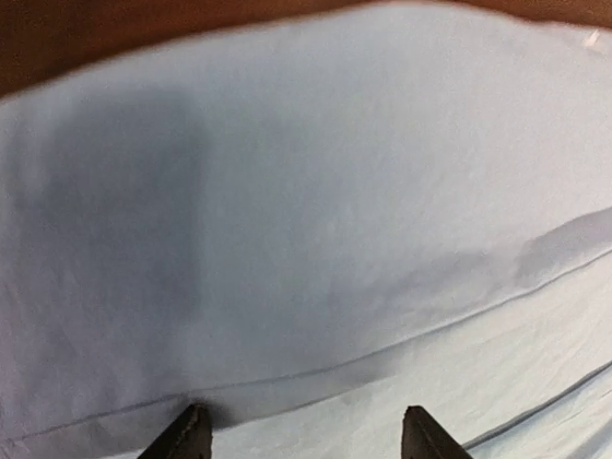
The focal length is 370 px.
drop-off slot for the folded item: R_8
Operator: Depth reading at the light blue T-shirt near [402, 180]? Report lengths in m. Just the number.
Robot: 0.100
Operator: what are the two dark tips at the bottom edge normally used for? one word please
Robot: gripping
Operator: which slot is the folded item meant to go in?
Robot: slot R_8
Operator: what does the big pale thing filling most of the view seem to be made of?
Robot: soft woven or knit fabric
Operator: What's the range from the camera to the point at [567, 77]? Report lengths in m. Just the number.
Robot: 0.105
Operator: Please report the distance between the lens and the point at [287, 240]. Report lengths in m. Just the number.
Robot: 0.098
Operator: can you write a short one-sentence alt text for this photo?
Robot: a pale bluish cloth with stitched seams lies on a brown surface, with two dark gripper tips at the bottom edge.
